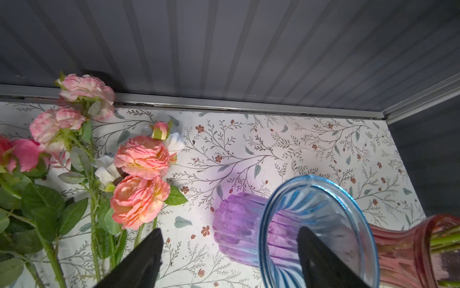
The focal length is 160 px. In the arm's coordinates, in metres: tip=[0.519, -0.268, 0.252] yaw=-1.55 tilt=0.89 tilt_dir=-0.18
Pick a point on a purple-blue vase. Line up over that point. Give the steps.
Purple-blue vase: at (257, 249)
Where the gripper would land: (198, 224)
Gap right in the image ≈ 0.024 m
Gap up in the image ≈ -0.008 m
Image right, in the arm's axes = (cos(yaw), sin(yaw)) = (cos(-1.55), sin(-1.55)) = (0.021, -1.000)
Image up, in the arm's axes = (-sin(yaw), cos(yaw)) = (1.000, 0.021)
Move = gap right × image right + gap up × image up = 0.024 × (0.021, -1.000) + (-0.008) × (1.000, 0.021) = (-0.007, -0.024) m
Goal = tip + move = (0.519, -0.268) + (-0.007, -0.024) = (0.512, -0.292) m
Length of the move = √((-0.007)² + (-0.024)²) = 0.025 m
Lined up before the move (within 0.02 m)? 0.025 ≥ 0.02, so no
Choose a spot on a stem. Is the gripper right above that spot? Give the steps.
Stem: at (47, 245)
Where the gripper would land: (198, 224)
Gap right in the image ≈ -0.207 m
Gap up in the image ≈ -0.021 m
Image right, in the arm's axes = (cos(yaw), sin(yaw)) = (cos(-1.55), sin(-1.55)) = (0.021, -1.000)
Image up, in the arm's axes = (-sin(yaw), cos(yaw)) = (1.000, 0.021)
Move = gap right × image right + gap up × image up = -0.207 × (0.021, -1.000) + (-0.021) × (1.000, 0.021) = (-0.025, 0.207) m
Goal = tip + move = (0.519, -0.268) + (-0.025, 0.207) = (0.494, -0.061) m
Length of the move = √((-0.025)² + 0.207²) = 0.209 m
Lined up (within 0.02 m)? 0.209 ≥ 0.02, so no
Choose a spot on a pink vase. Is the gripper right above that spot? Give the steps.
Pink vase: at (409, 268)
Where the gripper would land: (198, 224)
Gap right in the image ≈ 0.190 m
Gap up in the image ≈ -0.033 m
Image right, in the arm's axes = (cos(yaw), sin(yaw)) = (cos(-1.55), sin(-1.55)) = (0.021, -1.000)
Image up, in the arm's axes = (-sin(yaw), cos(yaw)) = (1.000, 0.021)
Move = gap right × image right + gap up × image up = 0.190 × (0.021, -1.000) + (-0.033) × (1.000, 0.021) = (-0.029, -0.191) m
Goal = tip + move = (0.519, -0.268) + (-0.029, -0.191) = (0.490, -0.459) m
Length of the move = √((-0.029)² + (-0.191)²) = 0.193 m
Lined up (within 0.02 m)? 0.193 ≥ 0.02, so no
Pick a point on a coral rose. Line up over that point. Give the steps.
Coral rose: at (139, 197)
Where the gripper would land: (198, 224)
Gap right in the image ≈ -0.087 m
Gap up in the image ≈ 0.035 m
Image right, in the arm's axes = (cos(yaw), sin(yaw)) = (cos(-1.55), sin(-1.55)) = (0.021, -1.000)
Image up, in the arm's axes = (-sin(yaw), cos(yaw)) = (1.000, 0.021)
Move = gap right × image right + gap up × image up = -0.087 × (0.021, -1.000) + 0.035 × (1.000, 0.021) = (0.033, 0.088) m
Goal = tip + move = (0.519, -0.268) + (0.033, 0.088) = (0.552, -0.180) m
Length of the move = √(0.033² + 0.088²) = 0.094 m
Lined up before the move (within 0.02 m)? 0.094 ≥ 0.02, so no
